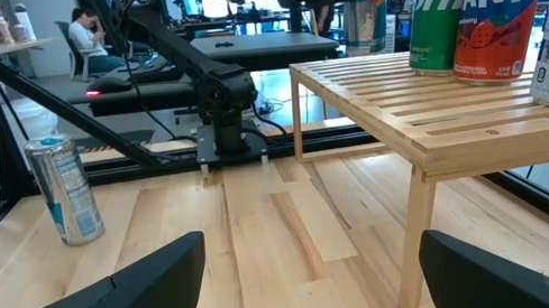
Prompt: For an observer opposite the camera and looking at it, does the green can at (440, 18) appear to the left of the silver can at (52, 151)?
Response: yes

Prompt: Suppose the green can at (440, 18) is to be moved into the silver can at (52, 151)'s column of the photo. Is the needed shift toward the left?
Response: yes

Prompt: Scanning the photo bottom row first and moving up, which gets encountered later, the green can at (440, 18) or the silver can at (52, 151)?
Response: the green can

